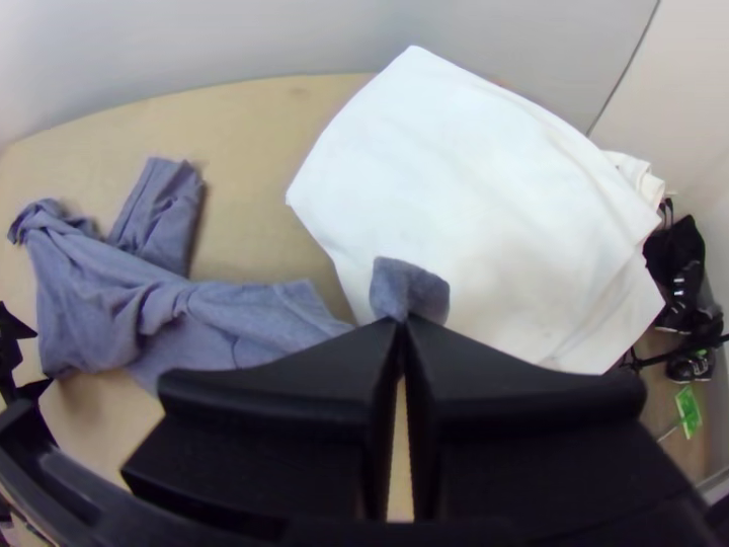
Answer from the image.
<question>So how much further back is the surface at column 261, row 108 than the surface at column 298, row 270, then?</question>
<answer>8.5 cm.</answer>
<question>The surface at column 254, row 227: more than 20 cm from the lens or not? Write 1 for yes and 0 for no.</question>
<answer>1</answer>
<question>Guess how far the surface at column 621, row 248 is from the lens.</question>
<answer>16.1 cm.</answer>
